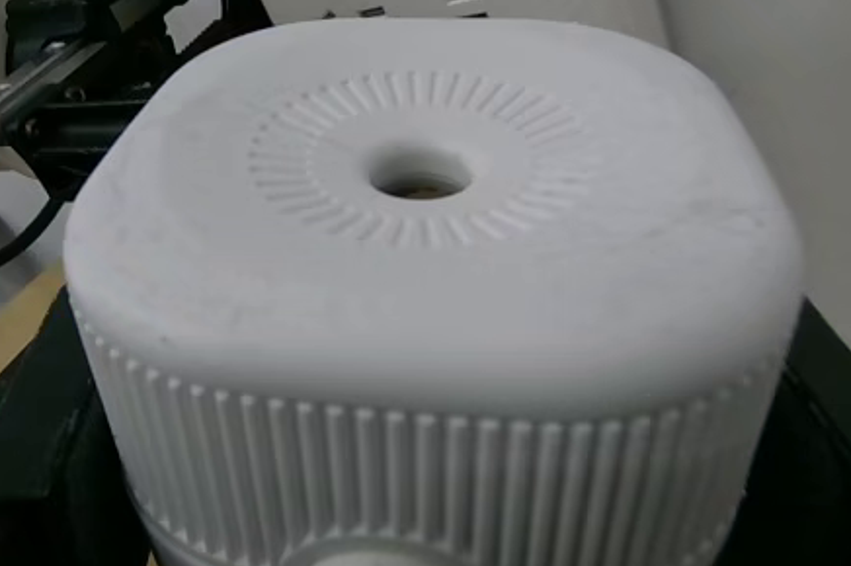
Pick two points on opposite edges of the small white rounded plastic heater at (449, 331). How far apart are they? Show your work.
True size ≈ 5.4 cm
Opposite edges: (81, 331), (791, 331)
Apparent size = 791 − 81 = 710 px
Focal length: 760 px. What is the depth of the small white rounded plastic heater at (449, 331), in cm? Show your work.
Distance = focal length × true size ÷ apparent size = 760 × 5.4 ÷ 710 = 5.8 cm
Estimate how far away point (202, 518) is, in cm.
6.0
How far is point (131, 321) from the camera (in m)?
0.06
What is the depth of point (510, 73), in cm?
7.5
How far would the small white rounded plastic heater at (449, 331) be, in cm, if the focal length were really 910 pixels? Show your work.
Distance = focal length × true size ÷ apparent size = 910 × 5.4 ÷ 710 = 6.9 cm
